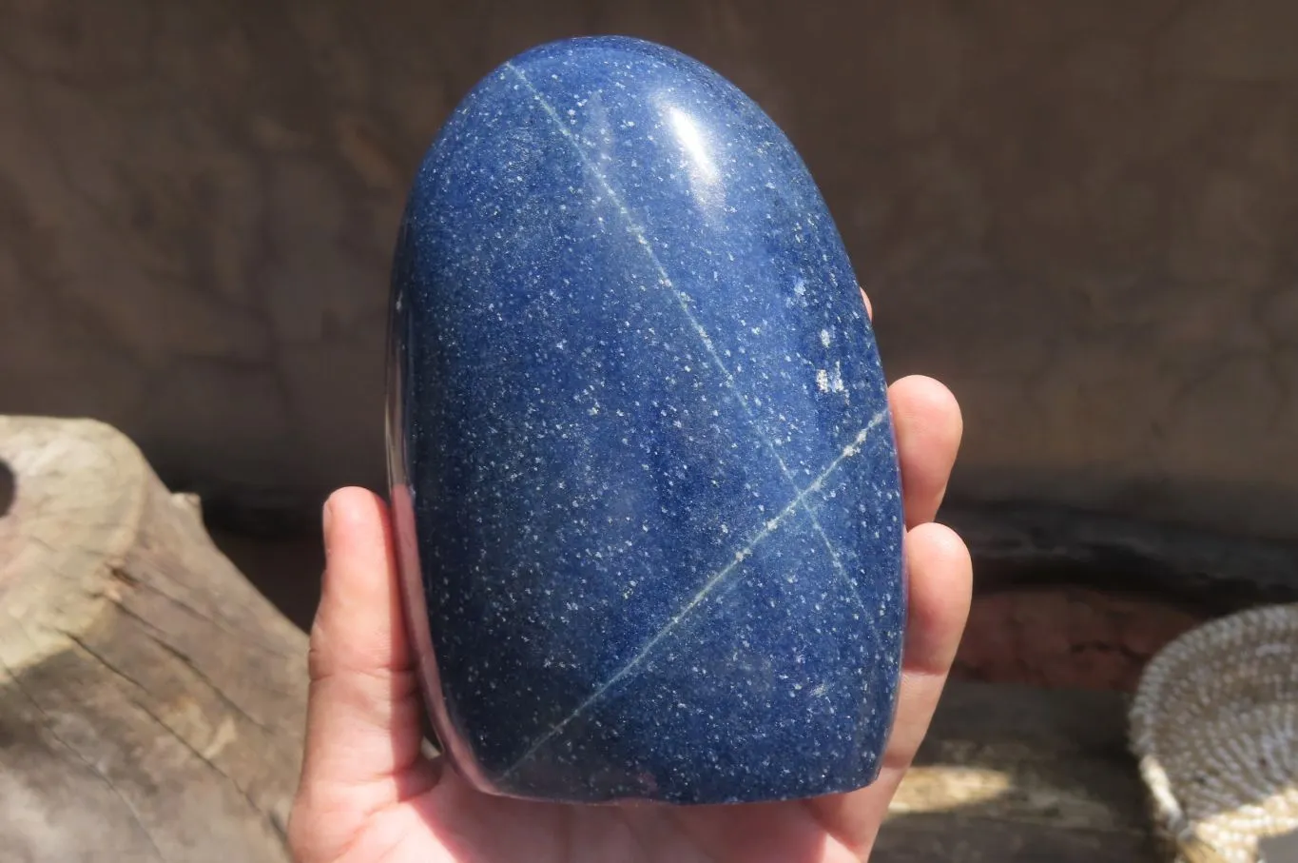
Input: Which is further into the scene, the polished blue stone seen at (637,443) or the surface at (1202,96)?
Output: the surface at (1202,96)
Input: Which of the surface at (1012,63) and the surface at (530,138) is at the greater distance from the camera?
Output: the surface at (1012,63)
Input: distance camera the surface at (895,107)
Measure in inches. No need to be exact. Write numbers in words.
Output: twenty inches
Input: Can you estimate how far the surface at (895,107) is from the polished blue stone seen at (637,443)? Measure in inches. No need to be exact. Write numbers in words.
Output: eight inches
